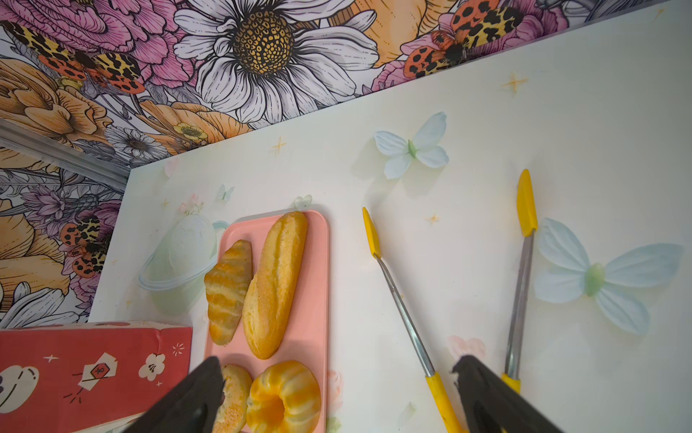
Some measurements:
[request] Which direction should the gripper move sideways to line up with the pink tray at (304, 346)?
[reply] left
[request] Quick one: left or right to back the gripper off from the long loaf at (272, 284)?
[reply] right
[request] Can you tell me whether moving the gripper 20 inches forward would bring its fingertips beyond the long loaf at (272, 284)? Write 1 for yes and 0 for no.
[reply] 1
